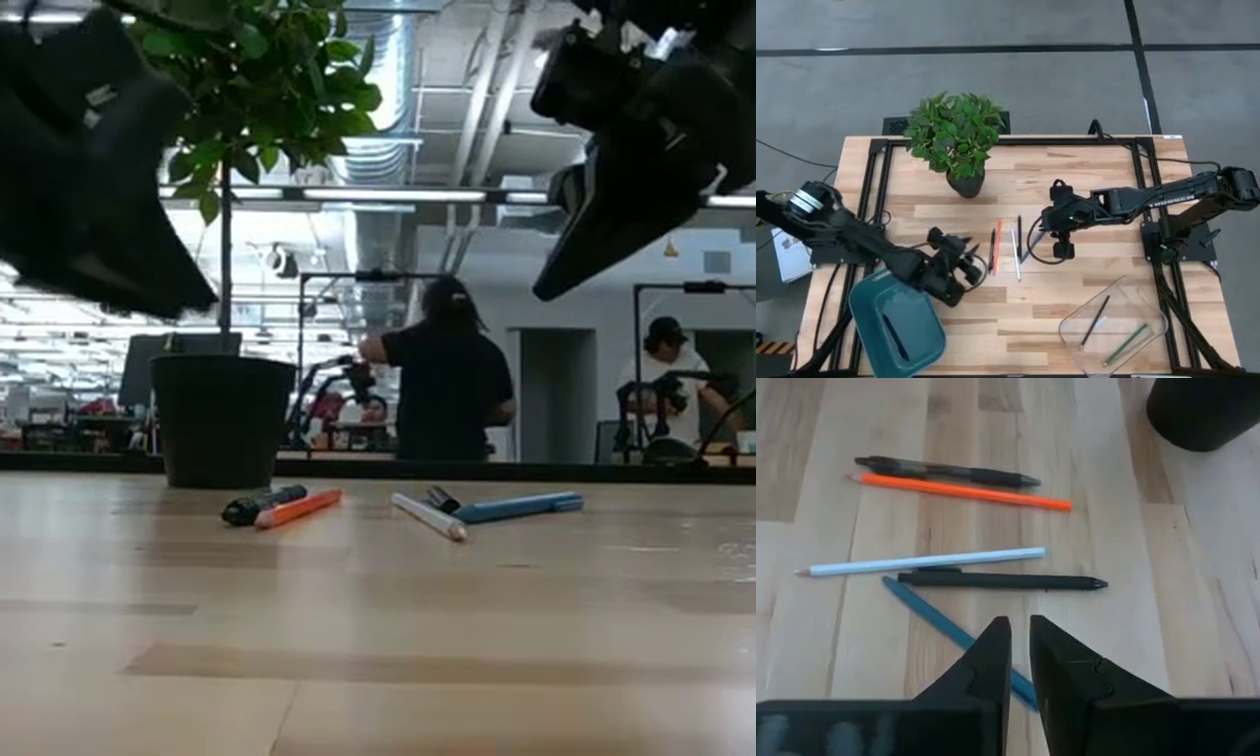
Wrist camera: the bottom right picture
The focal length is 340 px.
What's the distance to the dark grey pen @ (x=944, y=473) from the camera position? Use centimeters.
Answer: 26
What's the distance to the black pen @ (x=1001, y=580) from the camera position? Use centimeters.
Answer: 24
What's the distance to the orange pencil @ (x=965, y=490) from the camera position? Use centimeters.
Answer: 26
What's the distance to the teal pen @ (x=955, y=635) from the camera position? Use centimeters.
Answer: 22
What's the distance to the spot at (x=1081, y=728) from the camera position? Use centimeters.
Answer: 7
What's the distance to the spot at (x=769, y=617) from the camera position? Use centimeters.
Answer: 21
